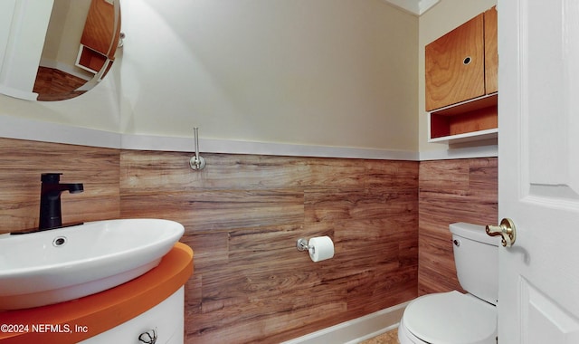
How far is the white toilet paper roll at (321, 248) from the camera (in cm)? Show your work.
Edges: (308, 249), (334, 248)
Real size ≈ 14.1 cm
Apparent size = √((334 − 308)² + (249 − 248)²) = 26 px
Focal length ≈ 240 px
Depth = focal length × real size / apparent size = 240 × 14.1 / 26 = 130.2 cm
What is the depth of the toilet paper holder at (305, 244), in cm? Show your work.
Edges: (296, 246), (313, 246)
Real size ≈ 9.7 cm
Apparent size = 313 − 296 = 17 px
Depth = focal length × real size / apparent size = 240 × 9.7 / 17 = 136.9 cm
